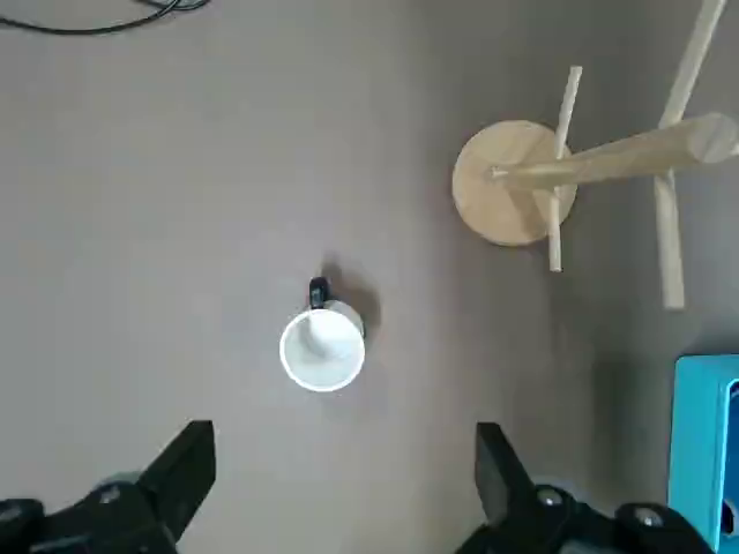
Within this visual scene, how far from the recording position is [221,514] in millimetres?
629

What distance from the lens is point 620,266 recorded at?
565mm

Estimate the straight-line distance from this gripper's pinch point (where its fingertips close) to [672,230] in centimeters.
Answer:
19.2

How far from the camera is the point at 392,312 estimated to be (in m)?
0.579

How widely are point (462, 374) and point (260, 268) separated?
297mm

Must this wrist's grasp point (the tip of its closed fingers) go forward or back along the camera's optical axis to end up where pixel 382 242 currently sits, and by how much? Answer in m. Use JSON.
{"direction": "forward", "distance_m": 0.409}

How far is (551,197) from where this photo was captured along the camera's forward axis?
0.501 metres

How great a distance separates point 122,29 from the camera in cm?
53.0

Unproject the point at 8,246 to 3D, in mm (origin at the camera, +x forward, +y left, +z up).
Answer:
(572, 467, 48)

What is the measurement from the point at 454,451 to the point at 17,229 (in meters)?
0.641

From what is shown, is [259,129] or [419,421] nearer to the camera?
[259,129]

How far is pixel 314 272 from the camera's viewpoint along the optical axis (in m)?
0.573

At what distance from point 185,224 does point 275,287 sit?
13.9cm

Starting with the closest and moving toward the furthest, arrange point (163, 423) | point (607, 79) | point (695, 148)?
point (695, 148) < point (607, 79) < point (163, 423)

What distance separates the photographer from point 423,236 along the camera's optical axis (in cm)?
56.3

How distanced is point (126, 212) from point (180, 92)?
164mm

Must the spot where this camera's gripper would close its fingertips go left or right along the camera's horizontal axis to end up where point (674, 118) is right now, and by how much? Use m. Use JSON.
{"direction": "right", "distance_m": 0.158}

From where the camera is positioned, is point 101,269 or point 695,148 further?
point 101,269

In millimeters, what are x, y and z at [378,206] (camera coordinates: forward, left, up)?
(558, -8, 96)

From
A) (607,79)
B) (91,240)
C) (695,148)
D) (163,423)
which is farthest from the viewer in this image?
(163,423)

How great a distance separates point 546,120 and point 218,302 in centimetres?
46.8

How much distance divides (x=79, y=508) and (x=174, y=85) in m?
0.559

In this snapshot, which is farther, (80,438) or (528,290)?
(80,438)

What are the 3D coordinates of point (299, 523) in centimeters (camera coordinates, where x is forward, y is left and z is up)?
(62.9, 10.1, -33.9)

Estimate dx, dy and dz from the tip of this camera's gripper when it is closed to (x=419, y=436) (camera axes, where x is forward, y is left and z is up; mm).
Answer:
(450, -74, -157)

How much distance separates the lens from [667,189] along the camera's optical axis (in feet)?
0.757

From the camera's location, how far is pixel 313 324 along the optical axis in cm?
57.9
